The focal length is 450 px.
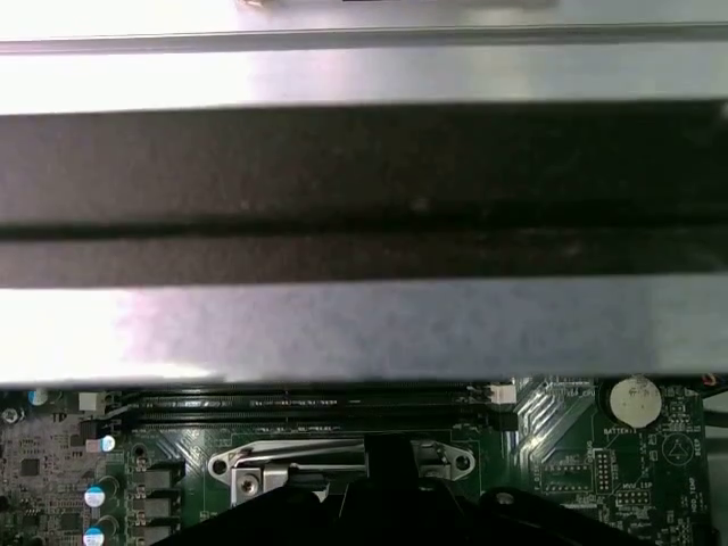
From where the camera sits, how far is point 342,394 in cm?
17.5

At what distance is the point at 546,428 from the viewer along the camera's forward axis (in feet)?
0.574

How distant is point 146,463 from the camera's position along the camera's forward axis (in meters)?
0.175

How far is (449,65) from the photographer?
21.1 centimetres

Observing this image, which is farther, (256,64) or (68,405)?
(256,64)

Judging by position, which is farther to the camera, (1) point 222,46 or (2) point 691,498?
(1) point 222,46

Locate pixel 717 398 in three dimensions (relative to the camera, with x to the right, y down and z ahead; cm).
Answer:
(14.0, 4.8, 17.6)

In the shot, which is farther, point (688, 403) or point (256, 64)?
point (256, 64)

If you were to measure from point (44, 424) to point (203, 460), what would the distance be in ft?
0.212

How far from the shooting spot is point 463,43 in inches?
8.33

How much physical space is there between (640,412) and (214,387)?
0.164m

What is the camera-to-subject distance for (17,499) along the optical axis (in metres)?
0.174

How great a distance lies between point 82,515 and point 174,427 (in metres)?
0.049

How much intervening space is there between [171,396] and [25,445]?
63 millimetres

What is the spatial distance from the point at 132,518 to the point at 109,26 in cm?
21.6

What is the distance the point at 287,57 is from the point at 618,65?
15.6 centimetres

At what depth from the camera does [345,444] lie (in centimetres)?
17.3

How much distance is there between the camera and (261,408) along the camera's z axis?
17.5cm

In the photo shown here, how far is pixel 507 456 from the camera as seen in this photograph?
17.4 cm

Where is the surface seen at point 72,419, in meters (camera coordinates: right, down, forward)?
(-0.114, 0.056, 0.176)

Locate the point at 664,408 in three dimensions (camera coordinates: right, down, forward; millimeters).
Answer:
(119, 52, 176)
